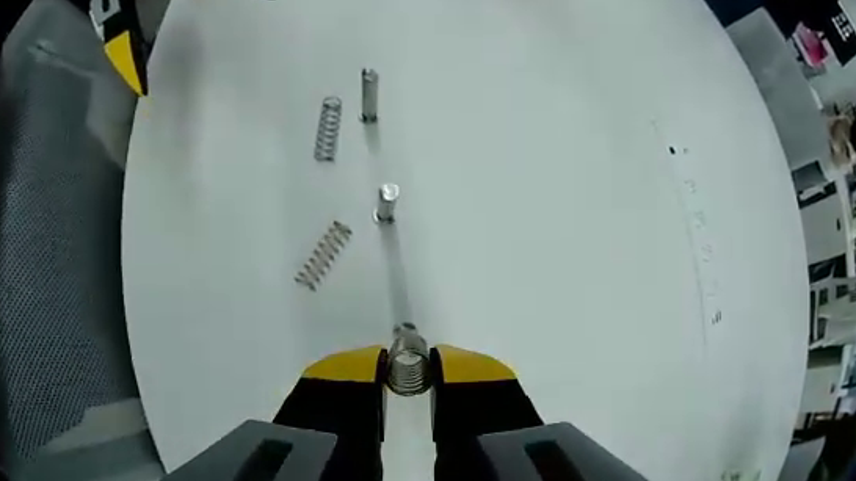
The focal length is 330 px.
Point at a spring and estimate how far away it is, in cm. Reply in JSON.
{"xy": [333, 240], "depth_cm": 23.1}
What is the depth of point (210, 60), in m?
0.269
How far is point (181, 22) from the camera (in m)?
0.283
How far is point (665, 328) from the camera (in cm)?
22.9
